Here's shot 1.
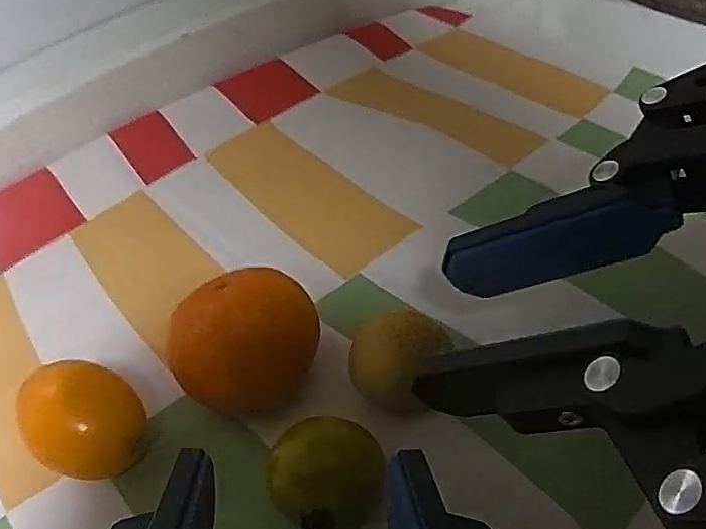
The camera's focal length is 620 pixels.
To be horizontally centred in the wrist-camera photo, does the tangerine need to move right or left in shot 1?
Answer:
right
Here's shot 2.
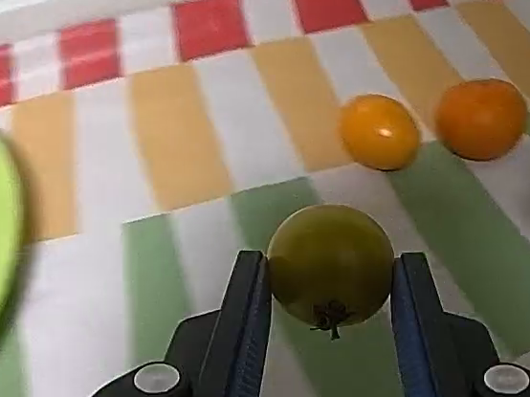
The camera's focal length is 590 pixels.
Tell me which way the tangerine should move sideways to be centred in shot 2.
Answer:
left
